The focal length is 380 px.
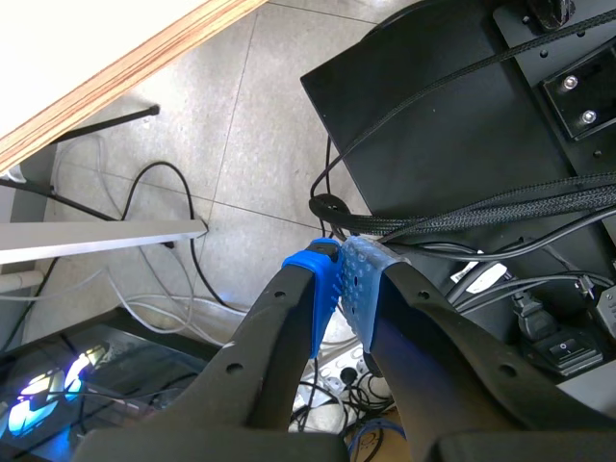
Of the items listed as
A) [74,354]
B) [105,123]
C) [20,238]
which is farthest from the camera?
[105,123]

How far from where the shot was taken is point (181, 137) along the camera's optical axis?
2.981 feet

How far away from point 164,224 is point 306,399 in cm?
49.4

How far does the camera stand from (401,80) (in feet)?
1.031

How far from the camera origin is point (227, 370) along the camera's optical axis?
0.216 ft

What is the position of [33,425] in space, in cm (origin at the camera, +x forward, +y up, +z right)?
(71.1, -35.7, -52.8)

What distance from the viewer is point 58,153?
96.1cm

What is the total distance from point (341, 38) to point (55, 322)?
1.022 m

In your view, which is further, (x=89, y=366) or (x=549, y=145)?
(x=89, y=366)

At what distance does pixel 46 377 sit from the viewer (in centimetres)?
74.2

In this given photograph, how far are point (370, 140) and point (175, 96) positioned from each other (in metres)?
0.734

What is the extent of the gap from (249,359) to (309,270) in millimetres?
37

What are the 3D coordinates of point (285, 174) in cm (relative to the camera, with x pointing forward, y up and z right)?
(88.0, 14.7, -6.0)

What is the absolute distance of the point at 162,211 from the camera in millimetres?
934

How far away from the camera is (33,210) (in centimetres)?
96.8

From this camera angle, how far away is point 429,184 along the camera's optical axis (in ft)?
1.049

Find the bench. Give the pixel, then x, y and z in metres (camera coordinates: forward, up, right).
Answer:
(116, 67), at (0.118, 0.054, -0.061)

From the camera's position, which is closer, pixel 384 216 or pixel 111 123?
pixel 384 216
